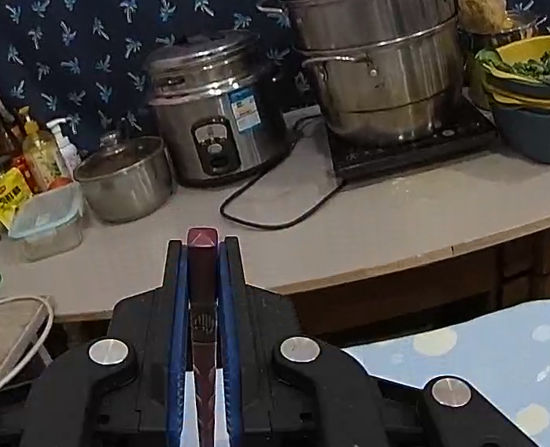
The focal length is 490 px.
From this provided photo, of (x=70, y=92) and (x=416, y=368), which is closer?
(x=416, y=368)

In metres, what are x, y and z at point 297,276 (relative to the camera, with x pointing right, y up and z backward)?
(0.029, -0.069, -0.627)

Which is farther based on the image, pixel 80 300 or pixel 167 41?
pixel 167 41

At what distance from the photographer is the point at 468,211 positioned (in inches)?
25.33

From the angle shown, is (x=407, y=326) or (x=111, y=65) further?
(x=111, y=65)

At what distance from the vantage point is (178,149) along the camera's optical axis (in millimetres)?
888

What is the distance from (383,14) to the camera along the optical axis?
2.140 ft

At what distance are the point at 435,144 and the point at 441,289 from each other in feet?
0.760

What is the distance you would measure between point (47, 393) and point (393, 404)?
55mm

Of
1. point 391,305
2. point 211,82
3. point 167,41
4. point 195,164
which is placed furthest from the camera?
point 167,41

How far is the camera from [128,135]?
3.976ft

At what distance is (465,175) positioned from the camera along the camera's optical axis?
0.720 m

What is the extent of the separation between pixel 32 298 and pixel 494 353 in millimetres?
619

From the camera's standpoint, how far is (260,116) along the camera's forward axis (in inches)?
34.29

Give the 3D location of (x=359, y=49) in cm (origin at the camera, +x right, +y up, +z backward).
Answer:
(12.9, 25.1, -68.0)

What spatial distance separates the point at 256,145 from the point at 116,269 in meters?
0.338

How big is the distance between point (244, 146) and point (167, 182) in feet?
0.547

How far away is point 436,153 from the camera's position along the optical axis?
75.8 centimetres

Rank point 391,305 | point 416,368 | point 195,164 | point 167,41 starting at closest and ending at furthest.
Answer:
point 416,368, point 391,305, point 195,164, point 167,41

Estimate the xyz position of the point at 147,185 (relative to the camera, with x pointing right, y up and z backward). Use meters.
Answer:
(-0.234, 0.068, -0.878)

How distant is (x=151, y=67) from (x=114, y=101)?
367 millimetres

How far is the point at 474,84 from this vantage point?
0.840 meters

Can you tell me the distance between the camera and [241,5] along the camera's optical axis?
0.988m
